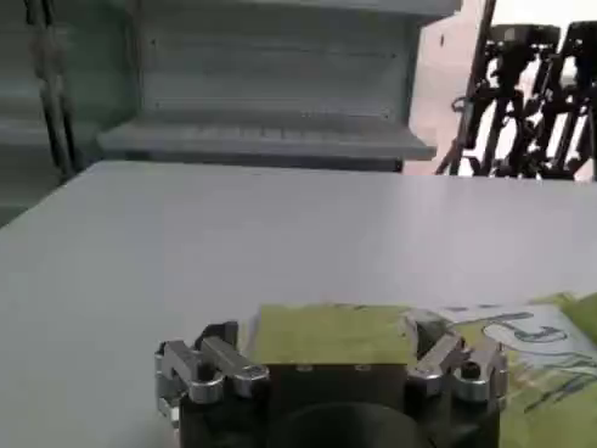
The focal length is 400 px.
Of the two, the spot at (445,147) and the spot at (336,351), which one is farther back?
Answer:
the spot at (445,147)
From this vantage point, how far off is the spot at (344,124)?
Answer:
approx. 4.2 ft
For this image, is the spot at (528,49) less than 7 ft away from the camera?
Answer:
yes
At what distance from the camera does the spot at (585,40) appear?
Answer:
approx. 3.9 ft
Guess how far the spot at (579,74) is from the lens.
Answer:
approx. 4.1 ft
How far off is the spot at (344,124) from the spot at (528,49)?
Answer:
approx. 1.8 ft
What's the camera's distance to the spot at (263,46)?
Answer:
approx. 4.3 ft
